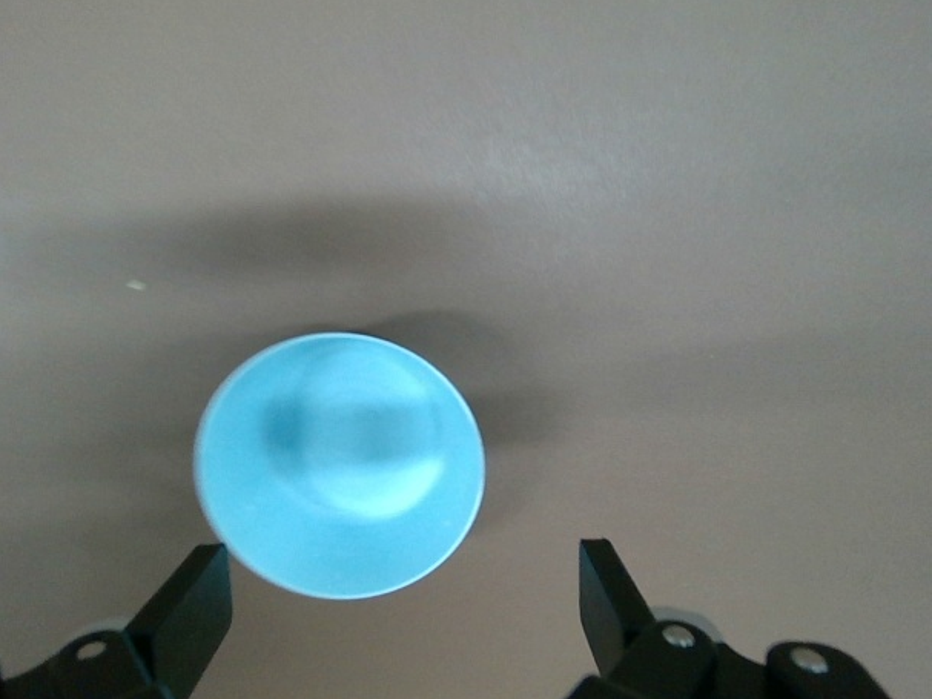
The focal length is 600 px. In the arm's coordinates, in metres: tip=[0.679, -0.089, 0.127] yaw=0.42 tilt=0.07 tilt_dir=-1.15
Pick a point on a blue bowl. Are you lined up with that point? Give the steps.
Blue bowl: pixel (340, 457)
Spot straight below the gripper: (419, 407)
Offset right in the picture ≈ -0.041 m
Offset up in the picture ≈ -0.026 m
Picture right, in the arm's axes = (cos(yaw), sin(yaw)) = (cos(0.42), sin(0.42)) = (0.913, 0.408)
Picture up, in the arm's axes = (-sin(yaw), cos(yaw)) = (-0.408, 0.913)
Move = offset right * picture right + offset up * picture up = -0.041 * (0.913, 0.408) + (-0.026) * (-0.408, 0.913) = (-0.027, -0.040) m
Goal = tip + move = (0.679, -0.089) + (-0.027, -0.040) = (0.652, -0.129) m
Distance to move = sqrt((-0.027)^2 + (-0.040)^2) = 0.048 m
Lined up (within 0.02 m)? 0.048 >= 0.02, so no
